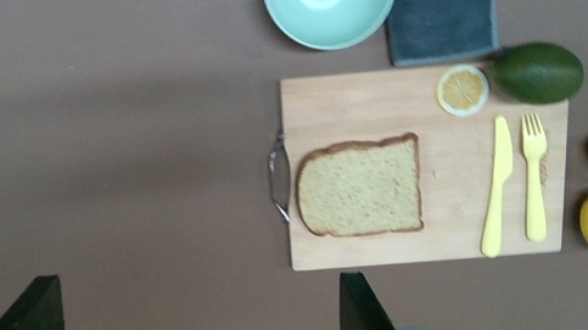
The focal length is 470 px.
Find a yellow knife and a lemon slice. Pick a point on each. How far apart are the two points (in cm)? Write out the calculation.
Yellow knife: pixel (502, 162), depth ≈ 54.7 cm
Lemon slice: pixel (464, 88), depth ≈ 52.9 cm
Gap in the image plane ≈ 10.1 cm
Depth gap = 54.7 − 52.9 = 1.8 cm
Distance = √(gap in the image plane² + depth gap²) = √(10.1² + 1.8²) = 10.3 cm
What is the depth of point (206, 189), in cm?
56.8
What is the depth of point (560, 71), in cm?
46.6
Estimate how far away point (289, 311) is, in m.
0.60
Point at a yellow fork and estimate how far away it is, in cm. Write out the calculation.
Pixel: (535, 138)
Edges: (534, 113), (534, 240)
Size in pixels = 240 − 113 = 127 px
Physical size ≈ 15.6 cm
Depth = focal length × physical size / size in pixels = 470 × 15.6 / 127 = 57.7 cm
